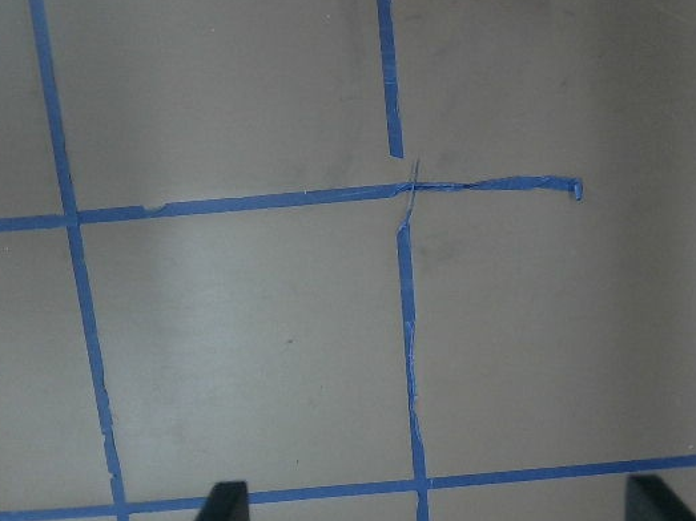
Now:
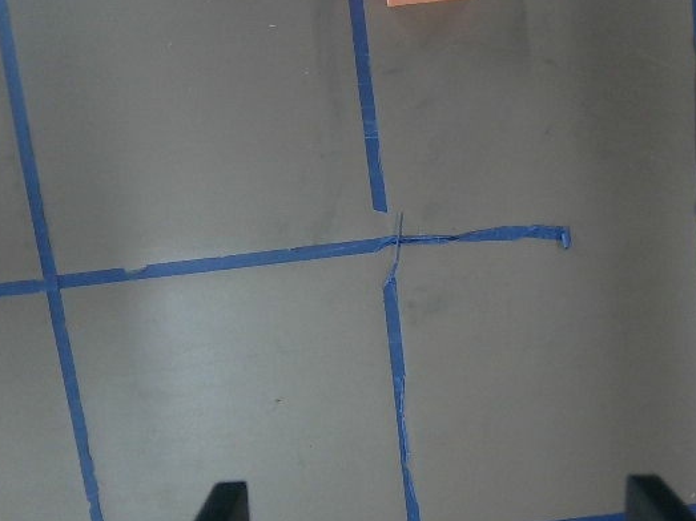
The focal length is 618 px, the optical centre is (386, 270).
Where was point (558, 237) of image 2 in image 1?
[570, 188]
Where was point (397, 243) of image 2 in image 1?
[412, 190]
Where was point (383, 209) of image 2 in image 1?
[400, 155]
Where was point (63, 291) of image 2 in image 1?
[83, 227]
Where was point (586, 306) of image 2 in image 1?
[595, 258]
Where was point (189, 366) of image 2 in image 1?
[205, 304]
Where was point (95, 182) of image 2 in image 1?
[116, 119]
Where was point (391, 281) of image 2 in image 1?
[405, 227]
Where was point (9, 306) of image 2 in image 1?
[30, 240]
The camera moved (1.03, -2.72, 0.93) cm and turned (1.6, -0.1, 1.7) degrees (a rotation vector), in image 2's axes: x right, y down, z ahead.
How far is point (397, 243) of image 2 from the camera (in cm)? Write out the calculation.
Same point in image 1: (412, 190)
Lens distortion: small
Corrected for the turn = (412, 190) rotated by (-1.6, 0.1, -1.7) degrees = (411, 207)
Disparity in y = 207 - 243 = -36 px
Pixels from centre = 207 - 270 = -63 px
Depth = (focal length · move down - pixels from centre · move ahead) / disparity = (618 · (-2.72) - (-63) · 0.93) / (-36) = (-1680.96 - (-58.59)) / (-36) = -1622.37 / (-36) = 45.1 cm
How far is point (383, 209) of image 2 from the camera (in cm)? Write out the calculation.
Same point in image 1: (400, 155)
Lens distortion: small
Corrected for the turn = (400, 155) rotated by (-1.6, 0.1, -1.7) degrees = (398, 172)
Disparity in y = 172 - 209 = -37 px
Pixels from centre = 172 - 270 = -98 px
Depth = (focal length · move down - pixels from centre · move ahead) / disparity = (618 · (-2.72) - (-98) · 0.93) / (-37) = (-1680.96 - (-91.14)) / (-37) = -1589.82 / (-37) = 43.0 cm
